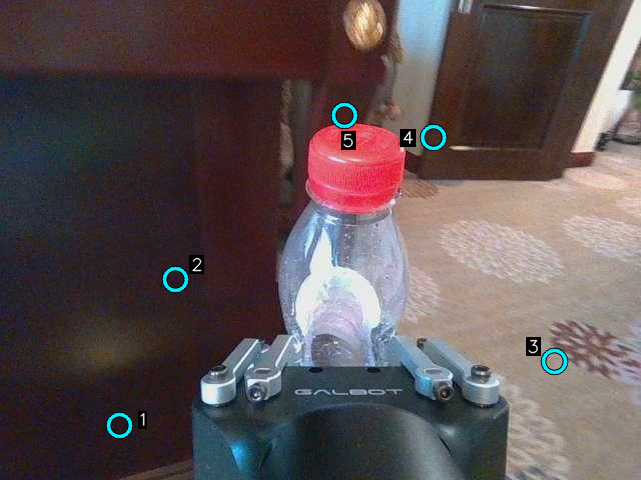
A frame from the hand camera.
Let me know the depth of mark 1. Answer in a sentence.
Mark 1 sits about 690mm away.
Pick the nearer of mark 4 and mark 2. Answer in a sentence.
Mark 2 is closest.
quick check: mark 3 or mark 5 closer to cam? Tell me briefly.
Going with mark 5.
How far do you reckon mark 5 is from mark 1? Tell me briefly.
Straight line: 652mm.
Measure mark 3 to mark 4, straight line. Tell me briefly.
Looks like 1275mm.
